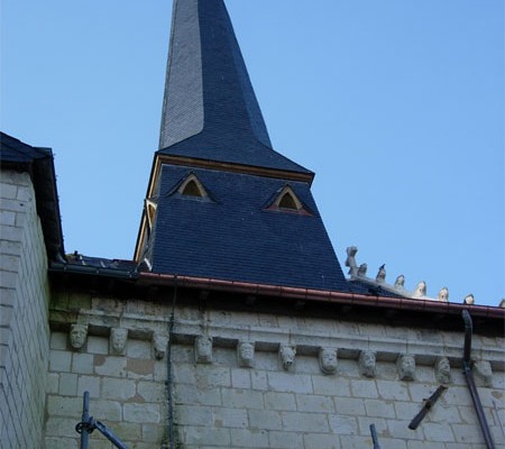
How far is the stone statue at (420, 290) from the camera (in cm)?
1210.9
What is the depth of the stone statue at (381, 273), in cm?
1346.1
